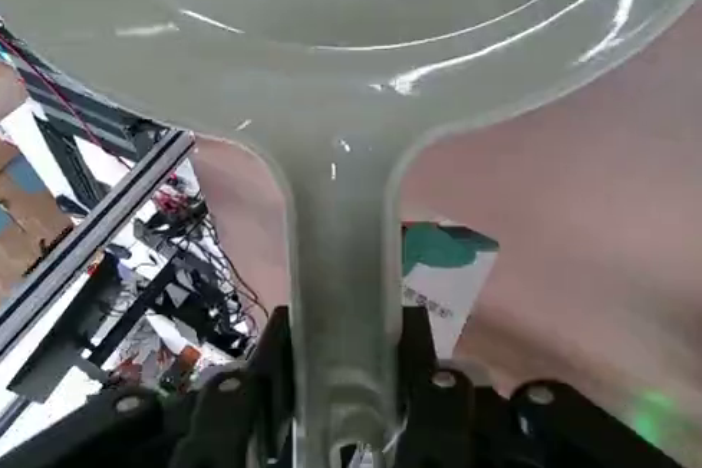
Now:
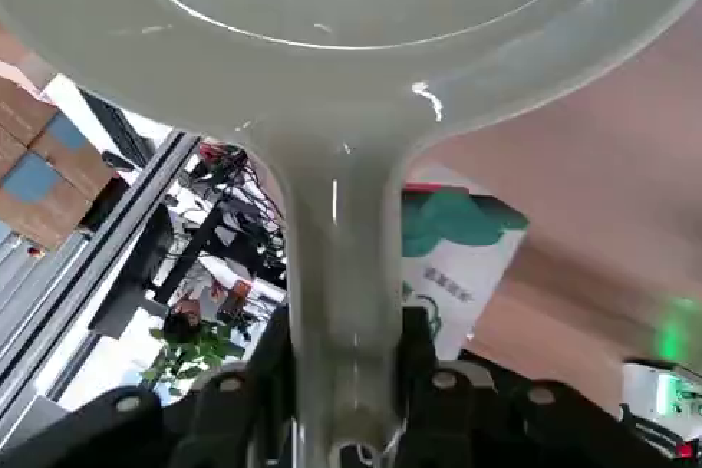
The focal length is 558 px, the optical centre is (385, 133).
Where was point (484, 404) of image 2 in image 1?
on the gripper
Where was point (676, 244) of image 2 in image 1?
[650, 332]
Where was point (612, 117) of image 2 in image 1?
[588, 188]
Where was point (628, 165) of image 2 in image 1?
[602, 242]
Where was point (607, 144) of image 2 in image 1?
[582, 217]
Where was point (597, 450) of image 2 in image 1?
on the gripper
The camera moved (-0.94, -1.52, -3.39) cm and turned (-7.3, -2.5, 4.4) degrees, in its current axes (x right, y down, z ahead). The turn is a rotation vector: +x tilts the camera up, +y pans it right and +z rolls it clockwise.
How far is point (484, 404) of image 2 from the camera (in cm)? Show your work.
Match in image 1: it moves with the camera, so can't triangulate
Estimated depth: about 10.5 cm
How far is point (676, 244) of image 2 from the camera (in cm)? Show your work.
Match in image 1: (650, 332)
Lens distortion: small
With the camera's turn undone = (650, 332) rotated by (7.3, 2.5, -4.4) degrees = (683, 237)
Disparity in x = 683 - 676 = 7 px, too small to triangulate
Estimated depth: about 74.9 cm
